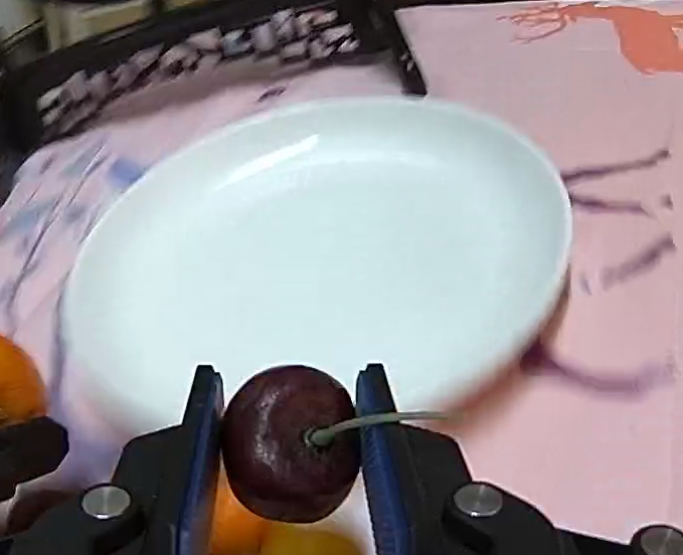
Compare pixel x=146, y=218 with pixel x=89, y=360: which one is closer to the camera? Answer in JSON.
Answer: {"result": "pixel x=89, y=360"}
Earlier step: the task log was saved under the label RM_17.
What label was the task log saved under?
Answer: The task log was saved under RM_17.
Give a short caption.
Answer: Gripper holding fruit near a white plate
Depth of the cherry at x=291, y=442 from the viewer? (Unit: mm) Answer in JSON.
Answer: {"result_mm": 102}
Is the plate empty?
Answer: Yes, the plate is empty.
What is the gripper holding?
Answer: A dark red cherry with a stem
